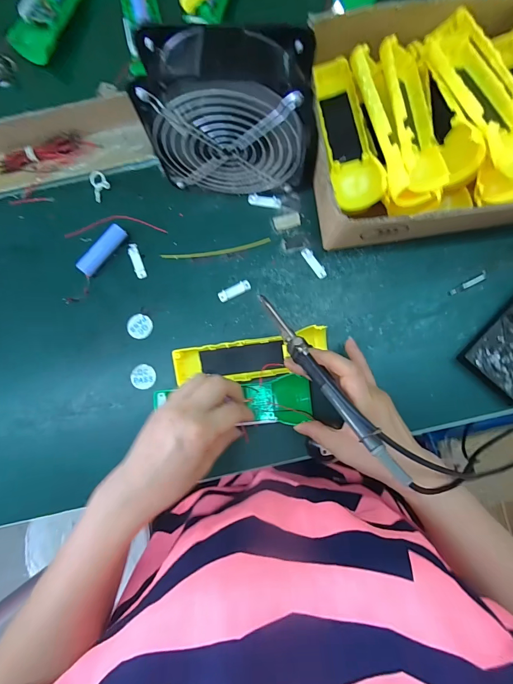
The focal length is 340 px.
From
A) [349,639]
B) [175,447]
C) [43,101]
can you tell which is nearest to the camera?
[349,639]

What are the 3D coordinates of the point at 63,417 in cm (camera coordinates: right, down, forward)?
(-21.5, 8.4, 38.3)

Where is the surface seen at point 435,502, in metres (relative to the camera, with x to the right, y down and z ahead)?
(0.147, 0.132, 0.283)

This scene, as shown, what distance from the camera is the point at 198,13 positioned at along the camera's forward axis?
0.446 meters

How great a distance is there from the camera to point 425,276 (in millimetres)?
387

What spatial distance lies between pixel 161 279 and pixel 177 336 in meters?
0.071

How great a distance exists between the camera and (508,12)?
1.171 feet

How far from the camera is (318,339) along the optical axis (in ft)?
1.232

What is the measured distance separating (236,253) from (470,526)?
345 mm

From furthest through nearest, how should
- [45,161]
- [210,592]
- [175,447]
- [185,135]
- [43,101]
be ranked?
[43,101]
[45,161]
[185,135]
[175,447]
[210,592]

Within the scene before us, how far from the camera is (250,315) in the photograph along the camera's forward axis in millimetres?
389

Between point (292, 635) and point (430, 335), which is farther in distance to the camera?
point (430, 335)

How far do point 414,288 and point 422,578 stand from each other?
28.2 centimetres

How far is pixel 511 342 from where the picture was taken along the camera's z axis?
1.205 ft

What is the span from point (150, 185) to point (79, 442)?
31.1cm

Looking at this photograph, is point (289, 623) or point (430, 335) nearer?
point (289, 623)

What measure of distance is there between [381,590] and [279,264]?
0.310 meters

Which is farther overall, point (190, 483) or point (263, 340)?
point (263, 340)

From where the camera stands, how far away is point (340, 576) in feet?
0.663

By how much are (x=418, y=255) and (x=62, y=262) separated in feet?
1.345

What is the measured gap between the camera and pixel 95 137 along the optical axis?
1.373 ft

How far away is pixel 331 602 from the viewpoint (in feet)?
0.623

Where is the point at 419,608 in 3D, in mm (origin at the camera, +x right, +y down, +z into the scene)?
(89, 145, 187)
